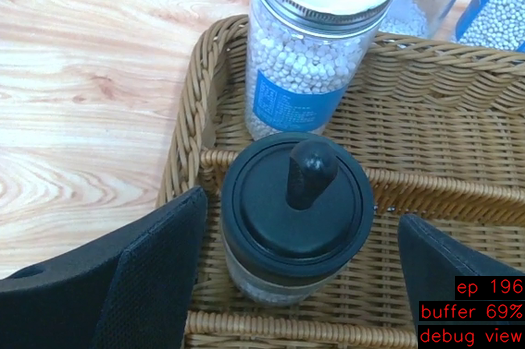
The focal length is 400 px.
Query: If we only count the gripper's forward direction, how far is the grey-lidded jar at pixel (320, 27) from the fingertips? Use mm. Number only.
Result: 57
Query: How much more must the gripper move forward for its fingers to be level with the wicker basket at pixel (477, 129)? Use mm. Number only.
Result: 146
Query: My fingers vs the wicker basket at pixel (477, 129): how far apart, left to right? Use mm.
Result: 135 right
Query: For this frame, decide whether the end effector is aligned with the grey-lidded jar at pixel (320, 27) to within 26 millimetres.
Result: No
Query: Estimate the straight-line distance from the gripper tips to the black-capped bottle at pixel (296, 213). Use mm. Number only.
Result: 5
